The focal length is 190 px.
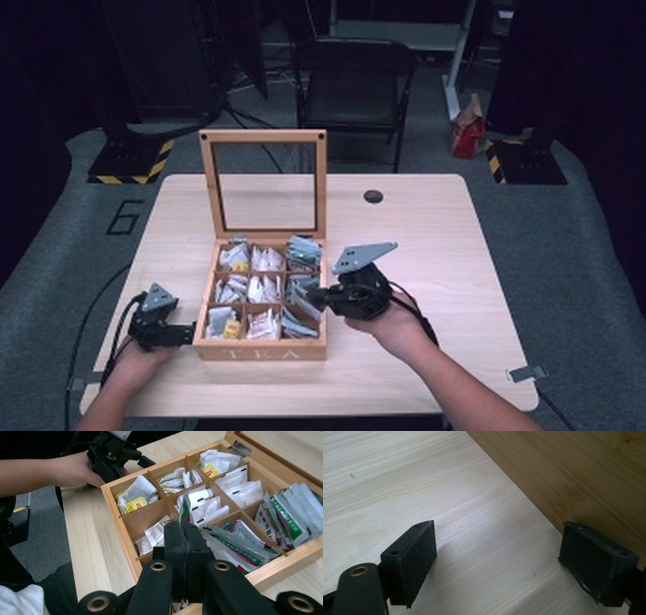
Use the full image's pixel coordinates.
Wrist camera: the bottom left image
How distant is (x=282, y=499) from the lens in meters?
0.217

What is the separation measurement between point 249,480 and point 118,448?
8.59 inches

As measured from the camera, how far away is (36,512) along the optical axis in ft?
4.255

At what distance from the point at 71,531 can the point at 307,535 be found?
35.3 cm

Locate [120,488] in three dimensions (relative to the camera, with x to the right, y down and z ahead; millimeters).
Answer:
(-66, -55, 299)

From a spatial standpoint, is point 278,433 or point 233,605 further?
point 278,433

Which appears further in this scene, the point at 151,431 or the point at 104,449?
the point at 151,431

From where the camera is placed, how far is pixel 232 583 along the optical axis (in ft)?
0.204

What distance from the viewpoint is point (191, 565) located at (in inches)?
3.12

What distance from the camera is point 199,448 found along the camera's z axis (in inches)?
12.65

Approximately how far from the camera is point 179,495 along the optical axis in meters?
0.267

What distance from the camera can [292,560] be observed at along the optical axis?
0.182 m

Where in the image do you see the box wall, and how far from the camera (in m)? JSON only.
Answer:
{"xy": [112, 503], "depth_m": 0.267}

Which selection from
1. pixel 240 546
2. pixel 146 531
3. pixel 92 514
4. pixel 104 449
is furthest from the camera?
pixel 92 514

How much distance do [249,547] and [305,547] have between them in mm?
57

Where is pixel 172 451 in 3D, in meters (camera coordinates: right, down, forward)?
(0.027, -0.175, 0.458)

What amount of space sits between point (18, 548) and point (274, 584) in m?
1.353

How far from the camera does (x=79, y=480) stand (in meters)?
0.341
